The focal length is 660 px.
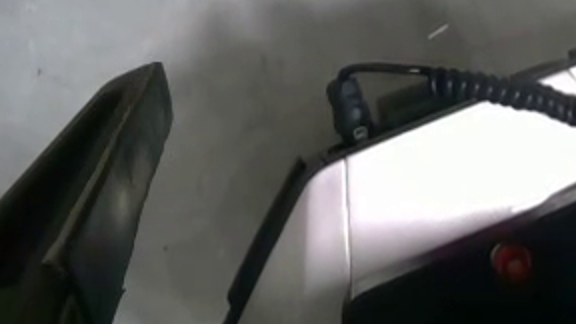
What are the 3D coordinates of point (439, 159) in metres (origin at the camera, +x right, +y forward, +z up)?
(0.105, 0.444, 0.002)

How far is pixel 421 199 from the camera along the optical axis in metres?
0.451

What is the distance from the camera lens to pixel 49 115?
0.657 m

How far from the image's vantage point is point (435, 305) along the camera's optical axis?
1.539ft

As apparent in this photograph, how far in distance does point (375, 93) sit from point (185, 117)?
24.6 cm

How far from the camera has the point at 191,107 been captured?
66.5 centimetres

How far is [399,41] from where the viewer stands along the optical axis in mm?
665

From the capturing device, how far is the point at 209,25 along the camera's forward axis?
65.1 centimetres

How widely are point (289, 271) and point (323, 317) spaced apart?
0.040 m

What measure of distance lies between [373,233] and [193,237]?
11.27 inches

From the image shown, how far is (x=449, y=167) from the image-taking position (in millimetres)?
446

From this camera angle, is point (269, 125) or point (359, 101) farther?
point (269, 125)

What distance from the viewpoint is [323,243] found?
0.457m

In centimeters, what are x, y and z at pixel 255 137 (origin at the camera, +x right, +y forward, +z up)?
(-3.1, 67.6, 2.6)

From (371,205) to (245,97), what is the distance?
0.255 meters

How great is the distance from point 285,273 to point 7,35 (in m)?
0.372

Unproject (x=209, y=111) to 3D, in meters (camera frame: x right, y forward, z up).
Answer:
(-0.076, 0.668, 0.052)

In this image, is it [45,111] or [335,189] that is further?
[45,111]

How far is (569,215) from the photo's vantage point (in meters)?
0.459

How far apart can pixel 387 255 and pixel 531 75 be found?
16.5cm

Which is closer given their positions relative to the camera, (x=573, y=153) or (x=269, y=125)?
(x=573, y=153)
